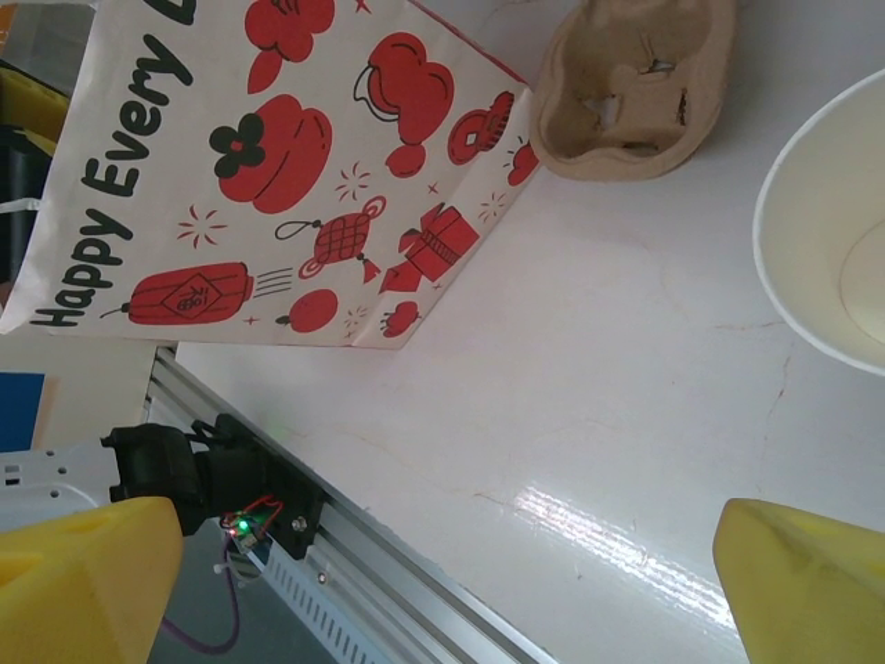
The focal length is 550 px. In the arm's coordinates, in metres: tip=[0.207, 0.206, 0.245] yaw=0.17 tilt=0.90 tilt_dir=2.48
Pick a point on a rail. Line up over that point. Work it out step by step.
Rail: pixel (403, 596)
Where the gripper would land: (748, 455)
Error right in the image ≈ -0.244 m
Error up in the image ≈ -0.119 m
Image right, in the arm's axes = (cos(yaw), sin(yaw)) = (cos(0.17), sin(0.17)) = (0.986, 0.169)
Image up, in the arm's axes = (-sin(yaw), cos(yaw)) = (-0.169, 0.986)
Move = error right · image right + error up · image up = -0.244 · (0.986, 0.169) + (-0.119) · (-0.169, 0.986) = (-0.220, -0.159) m
Goal = tip + move = (0.207, 0.206) + (-0.220, -0.159) = (-0.013, 0.047) m
Length of the move = √((-0.220)² + (-0.159)²) = 0.271 m
Lined up before moving (within 0.02 m)? 0.271 ≥ 0.02, so no
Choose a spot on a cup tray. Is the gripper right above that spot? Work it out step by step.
Cup tray: pixel (636, 83)
Where the gripper would land: (748, 455)
Error right in the image ≈ -0.041 m
Error up in the image ≈ 0.215 m
Image right, in the arm's axes = (cos(yaw), sin(yaw)) = (cos(0.17), sin(0.17)) = (0.986, 0.169)
Image up, in the arm's axes = (-sin(yaw), cos(yaw)) = (-0.169, 0.986)
Move = error right · image right + error up · image up = -0.041 · (0.986, 0.169) + 0.215 · (-0.169, 0.986) = (-0.077, 0.205) m
Goal = tip + move = (0.207, 0.206) + (-0.077, 0.205) = (0.130, 0.411) m
Length of the move = √((-0.077)² + 0.205²) = 0.219 m
Lined up (within 0.02 m)? 0.219 ≥ 0.02, so no
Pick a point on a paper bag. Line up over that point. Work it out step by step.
Paper bag: pixel (278, 181)
Where the gripper would land: (748, 455)
Error right in the image ≈ -0.156 m
Error up in the image ≈ 0.128 m
Image right, in the arm's axes = (cos(yaw), sin(yaw)) = (cos(0.17), sin(0.17)) = (0.986, 0.169)
Image up, in the arm's axes = (-sin(yaw), cos(yaw)) = (-0.169, 0.986)
Move = error right · image right + error up · image up = -0.156 · (0.986, 0.169) + 0.128 · (-0.169, 0.986) = (-0.175, 0.100) m
Goal = tip + move = (0.207, 0.206) + (-0.175, 0.100) = (0.032, 0.306) m
Length of the move = √((-0.175)² + 0.100²) = 0.202 m
Lined up before moving (within 0.02 m)? 0.202 ≥ 0.02, so no
